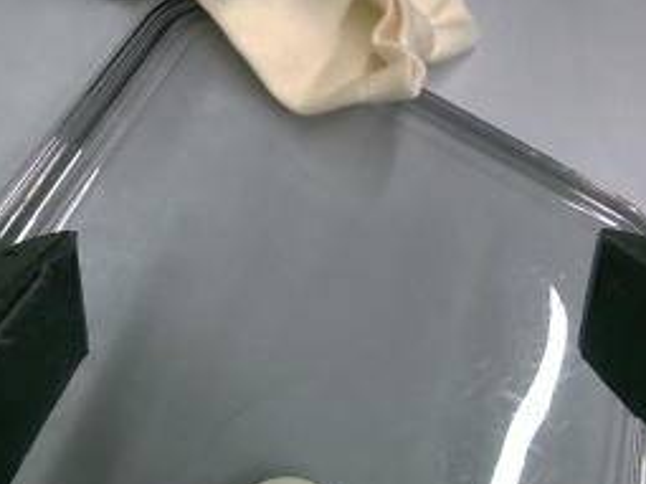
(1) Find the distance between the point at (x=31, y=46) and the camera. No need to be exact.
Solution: ~0.16 m
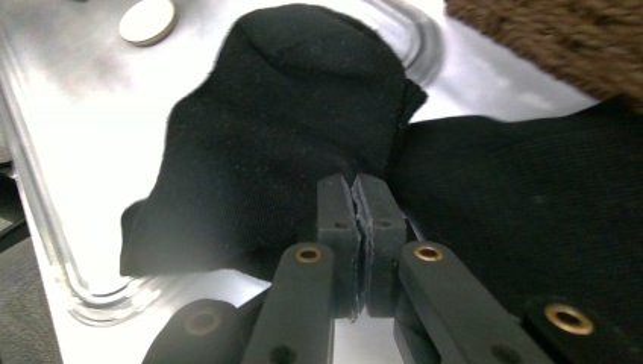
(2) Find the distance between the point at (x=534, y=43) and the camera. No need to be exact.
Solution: ~0.13 m
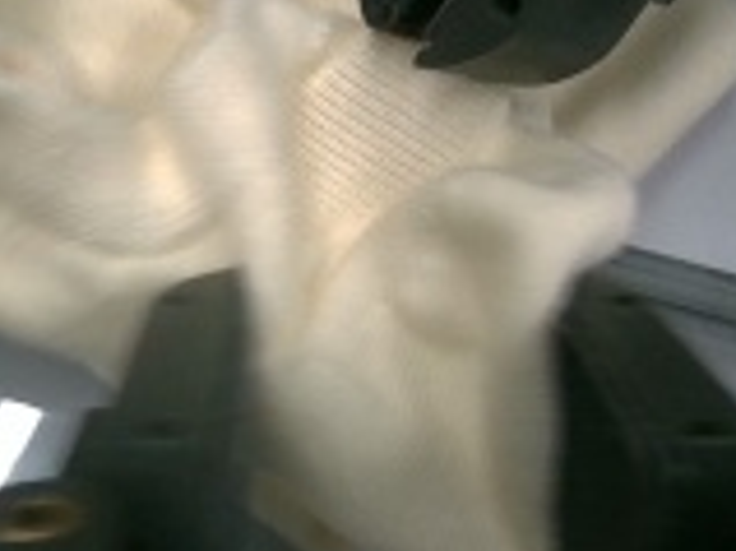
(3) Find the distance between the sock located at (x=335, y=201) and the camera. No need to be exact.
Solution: ~0.09 m
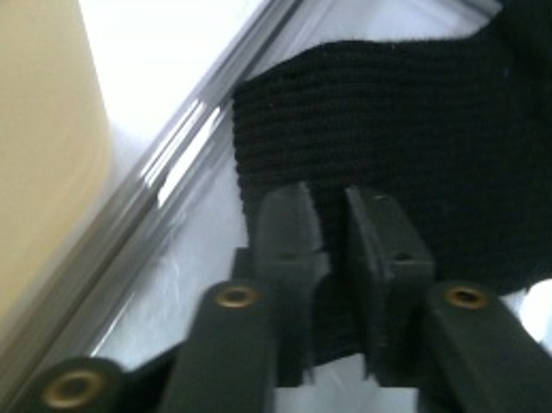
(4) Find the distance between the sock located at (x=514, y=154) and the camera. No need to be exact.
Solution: ~0.12 m
